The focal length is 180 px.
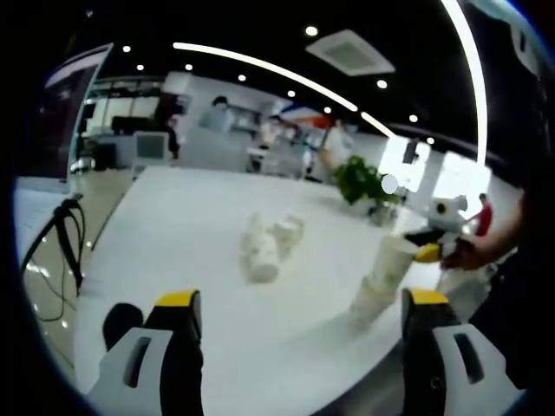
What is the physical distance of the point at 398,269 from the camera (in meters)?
0.222

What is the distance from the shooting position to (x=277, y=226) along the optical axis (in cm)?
40.8

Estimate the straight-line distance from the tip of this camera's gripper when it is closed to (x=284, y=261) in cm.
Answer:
30.6

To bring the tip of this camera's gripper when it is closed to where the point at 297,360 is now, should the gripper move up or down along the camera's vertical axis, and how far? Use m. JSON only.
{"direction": "down", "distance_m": 0.155}

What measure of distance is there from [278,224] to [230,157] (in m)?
0.934

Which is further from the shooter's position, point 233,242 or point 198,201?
point 198,201

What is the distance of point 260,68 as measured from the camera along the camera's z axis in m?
3.972

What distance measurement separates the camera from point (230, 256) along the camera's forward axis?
1.242 feet

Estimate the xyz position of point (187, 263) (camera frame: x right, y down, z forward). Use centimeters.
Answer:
(-21.4, 10.1, 30.9)

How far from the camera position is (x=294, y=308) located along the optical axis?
0.293 m

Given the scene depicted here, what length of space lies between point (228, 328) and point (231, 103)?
5.396m

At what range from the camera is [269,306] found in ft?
0.934

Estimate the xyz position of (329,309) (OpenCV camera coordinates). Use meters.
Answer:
(0.062, 0.181, 0.308)

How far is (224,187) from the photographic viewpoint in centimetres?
81.1

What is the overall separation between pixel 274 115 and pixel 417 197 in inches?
196.04

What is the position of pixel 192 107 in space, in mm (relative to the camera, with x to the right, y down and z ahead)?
(-2737, -2758, 3706)

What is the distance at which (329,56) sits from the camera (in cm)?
192.0

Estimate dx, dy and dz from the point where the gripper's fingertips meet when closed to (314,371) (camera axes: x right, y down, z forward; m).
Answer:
(0.027, 0.167, 0.059)

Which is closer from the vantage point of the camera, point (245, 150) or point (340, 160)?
point (245, 150)

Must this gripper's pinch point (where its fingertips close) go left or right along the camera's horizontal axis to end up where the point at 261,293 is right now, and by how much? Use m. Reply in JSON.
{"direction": "left", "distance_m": 0.060}

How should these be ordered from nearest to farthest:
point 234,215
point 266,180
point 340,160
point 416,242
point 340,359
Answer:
point 340,359
point 416,242
point 234,215
point 266,180
point 340,160

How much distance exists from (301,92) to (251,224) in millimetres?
5989

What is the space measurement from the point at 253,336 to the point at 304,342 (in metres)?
0.077

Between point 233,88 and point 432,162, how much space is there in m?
6.198

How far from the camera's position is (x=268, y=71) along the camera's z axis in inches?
162.68

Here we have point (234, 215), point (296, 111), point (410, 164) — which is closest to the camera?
point (234, 215)

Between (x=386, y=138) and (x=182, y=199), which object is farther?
(x=386, y=138)
